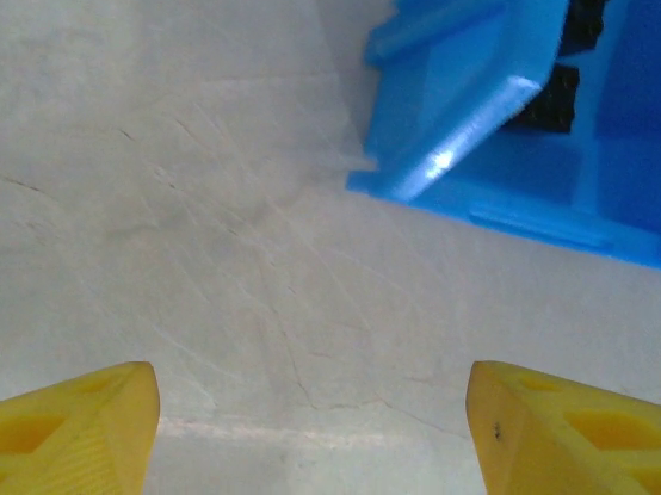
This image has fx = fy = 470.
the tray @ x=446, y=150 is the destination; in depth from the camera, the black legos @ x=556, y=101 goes closer
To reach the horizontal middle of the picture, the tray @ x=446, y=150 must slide left.
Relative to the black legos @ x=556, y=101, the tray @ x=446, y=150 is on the left in the image.
